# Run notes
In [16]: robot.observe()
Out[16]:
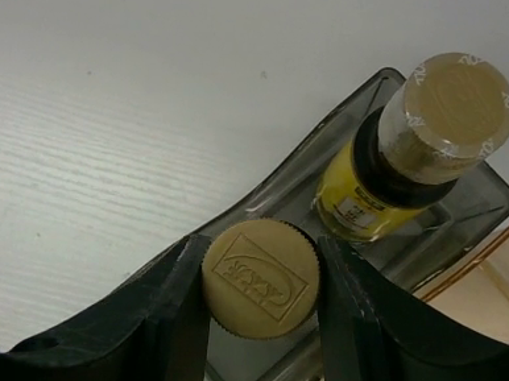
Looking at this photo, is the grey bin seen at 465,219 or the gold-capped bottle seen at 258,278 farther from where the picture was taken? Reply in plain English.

Checking the grey bin seen at 465,219 against the gold-capped bottle seen at 258,278, the farther from the camera turns out to be the grey bin.

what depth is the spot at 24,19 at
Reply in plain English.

In camera coordinates, the spot at 24,19 has a depth of 30.1 cm.

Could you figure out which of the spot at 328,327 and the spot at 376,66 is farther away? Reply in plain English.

Of the spot at 328,327 and the spot at 376,66, the one farther from the camera is the spot at 376,66.

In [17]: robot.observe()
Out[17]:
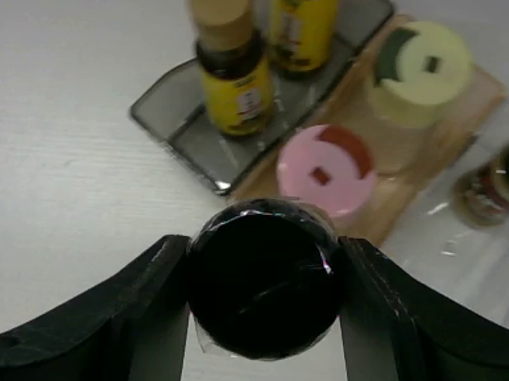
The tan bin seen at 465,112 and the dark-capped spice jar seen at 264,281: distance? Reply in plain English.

From the tan bin seen at 465,112 to the dark-capped spice jar seen at 264,281 it is 22.8 cm.

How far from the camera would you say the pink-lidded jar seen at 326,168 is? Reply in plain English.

The pink-lidded jar seen at 326,168 appears at a camera distance of 24.6 cm.

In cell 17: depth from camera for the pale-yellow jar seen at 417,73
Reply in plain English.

In camera coordinates, the pale-yellow jar seen at 417,73 has a depth of 25.3 cm.

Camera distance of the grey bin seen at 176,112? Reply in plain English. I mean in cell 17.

The z-distance from the camera to the grey bin seen at 176,112 is 34.9 cm.

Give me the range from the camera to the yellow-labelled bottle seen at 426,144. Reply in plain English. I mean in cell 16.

The yellow-labelled bottle seen at 426,144 lies at roughly 12.2 cm from the camera.

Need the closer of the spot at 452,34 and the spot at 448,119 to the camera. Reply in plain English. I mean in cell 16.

Comparing the spot at 452,34 with the spot at 448,119, the nearer to the camera is the spot at 448,119.

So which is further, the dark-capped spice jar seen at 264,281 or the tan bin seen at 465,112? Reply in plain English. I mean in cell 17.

Of the dark-capped spice jar seen at 264,281 and the tan bin seen at 465,112, the more distant from the viewpoint is the tan bin.

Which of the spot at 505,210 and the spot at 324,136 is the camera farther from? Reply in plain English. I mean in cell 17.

Of the spot at 505,210 and the spot at 324,136, the more distant from the viewpoint is the spot at 505,210.

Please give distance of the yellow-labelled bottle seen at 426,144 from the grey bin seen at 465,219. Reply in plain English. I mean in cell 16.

A string stretched from the yellow-labelled bottle seen at 426,144 to the grey bin seen at 465,219 would measure 11.4 cm.

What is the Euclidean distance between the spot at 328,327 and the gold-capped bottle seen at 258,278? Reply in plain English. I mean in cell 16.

The segment joining the spot at 328,327 and the gold-capped bottle seen at 258,278 has a length of 2.0 cm.

